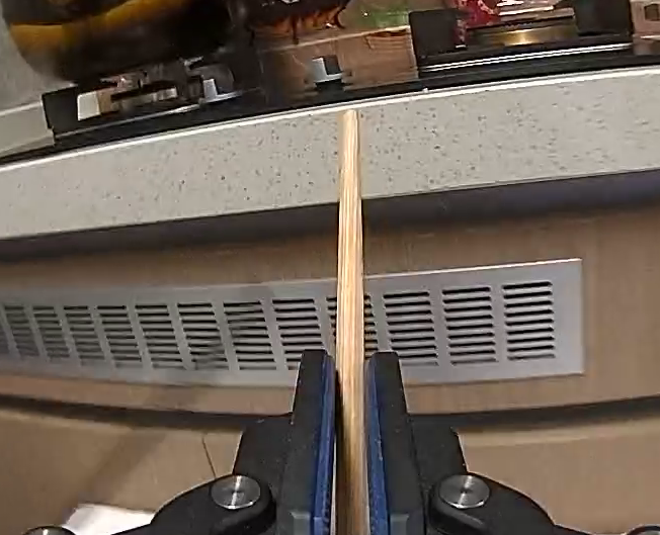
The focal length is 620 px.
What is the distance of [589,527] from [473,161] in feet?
0.976

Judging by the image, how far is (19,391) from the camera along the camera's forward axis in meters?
0.526

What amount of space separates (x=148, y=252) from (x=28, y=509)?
0.395 metres

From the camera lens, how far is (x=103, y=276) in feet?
1.465

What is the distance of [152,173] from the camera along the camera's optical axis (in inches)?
14.77

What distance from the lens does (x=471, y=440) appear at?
419 mm

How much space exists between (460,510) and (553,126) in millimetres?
267

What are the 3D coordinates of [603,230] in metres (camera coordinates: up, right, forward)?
(0.020, 0.159, 0.339)

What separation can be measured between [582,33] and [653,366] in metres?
0.297

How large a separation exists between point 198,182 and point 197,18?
1.063ft

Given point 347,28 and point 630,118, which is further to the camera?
point 347,28

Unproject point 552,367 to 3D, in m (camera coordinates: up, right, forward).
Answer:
(-0.066, 0.141, 0.377)

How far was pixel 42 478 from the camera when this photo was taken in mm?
570

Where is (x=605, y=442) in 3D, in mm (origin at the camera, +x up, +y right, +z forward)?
(-124, 187, 387)

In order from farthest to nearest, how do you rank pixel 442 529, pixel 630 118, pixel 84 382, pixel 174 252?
pixel 84 382
pixel 174 252
pixel 630 118
pixel 442 529

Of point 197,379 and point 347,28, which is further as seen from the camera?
point 347,28

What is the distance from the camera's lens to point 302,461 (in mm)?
90

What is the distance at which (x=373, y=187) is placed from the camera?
0.341 m

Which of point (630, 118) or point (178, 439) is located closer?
point (630, 118)

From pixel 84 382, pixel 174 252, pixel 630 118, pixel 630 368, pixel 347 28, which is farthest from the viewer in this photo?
pixel 347 28

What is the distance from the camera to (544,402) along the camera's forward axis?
0.387m

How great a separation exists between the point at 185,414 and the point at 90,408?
106mm

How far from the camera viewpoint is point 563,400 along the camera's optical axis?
1.258 feet
